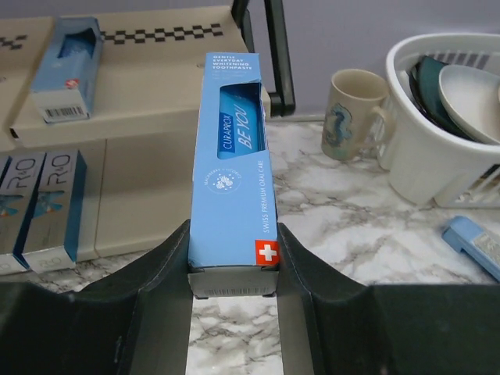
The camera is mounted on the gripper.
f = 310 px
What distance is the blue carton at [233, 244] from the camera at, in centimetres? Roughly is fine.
about 12 centimetres

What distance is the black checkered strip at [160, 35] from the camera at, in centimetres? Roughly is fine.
about 39 centimetres

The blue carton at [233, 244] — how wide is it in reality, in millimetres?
about 37 millimetres

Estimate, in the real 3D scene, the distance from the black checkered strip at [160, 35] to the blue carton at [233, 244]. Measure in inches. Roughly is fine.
about 14 inches

